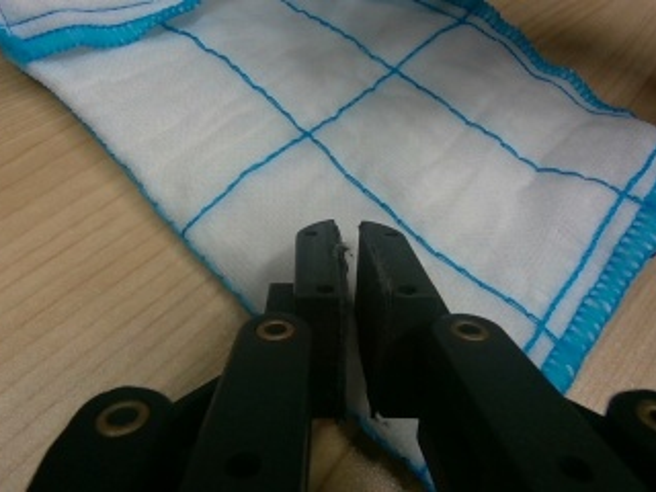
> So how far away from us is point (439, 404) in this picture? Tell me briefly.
It's roughly 6.6 centimeters from the lens.
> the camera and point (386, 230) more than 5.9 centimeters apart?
Yes
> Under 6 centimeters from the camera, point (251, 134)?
No
